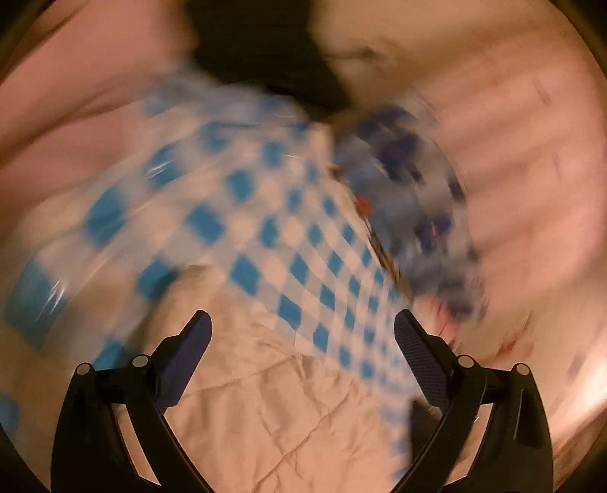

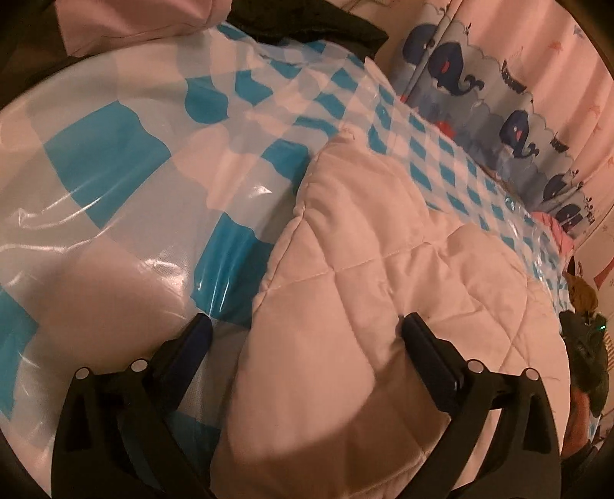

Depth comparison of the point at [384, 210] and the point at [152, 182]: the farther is the point at [384, 210].
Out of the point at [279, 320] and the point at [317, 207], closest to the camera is the point at [279, 320].
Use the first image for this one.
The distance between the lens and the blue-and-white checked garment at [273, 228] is 0.440 meters.
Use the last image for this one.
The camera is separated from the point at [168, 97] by 0.109 meters.
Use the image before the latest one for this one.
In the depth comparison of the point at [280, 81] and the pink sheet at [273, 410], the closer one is the pink sheet at [273, 410].
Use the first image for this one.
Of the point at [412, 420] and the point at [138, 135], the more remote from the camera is the point at [412, 420].
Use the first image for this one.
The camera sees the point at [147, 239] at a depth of 0.201 meters.
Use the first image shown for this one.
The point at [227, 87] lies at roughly 0.351 meters from the camera.
